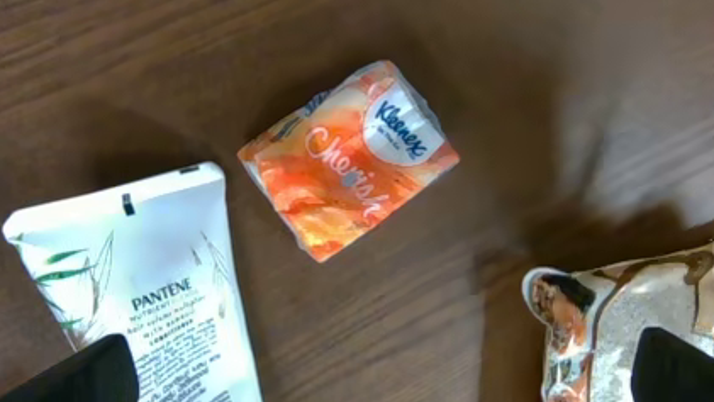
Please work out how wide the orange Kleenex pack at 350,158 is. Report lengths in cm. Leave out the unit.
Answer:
7.5
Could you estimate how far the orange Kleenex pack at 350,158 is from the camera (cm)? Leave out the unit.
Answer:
21.6
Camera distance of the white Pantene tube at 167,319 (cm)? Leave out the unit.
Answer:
19.3
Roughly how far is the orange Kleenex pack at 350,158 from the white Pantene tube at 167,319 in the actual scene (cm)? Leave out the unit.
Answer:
8.8
